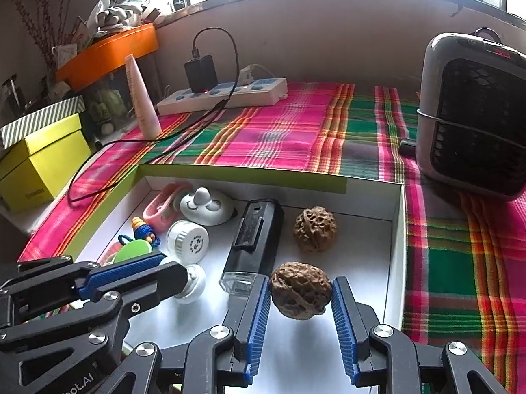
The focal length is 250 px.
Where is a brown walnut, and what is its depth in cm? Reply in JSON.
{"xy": [300, 287], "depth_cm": 10.8}
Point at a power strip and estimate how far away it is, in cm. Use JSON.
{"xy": [262, 93], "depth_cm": 33.9}
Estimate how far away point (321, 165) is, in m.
0.230
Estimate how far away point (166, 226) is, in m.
0.190
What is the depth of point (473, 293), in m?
0.128
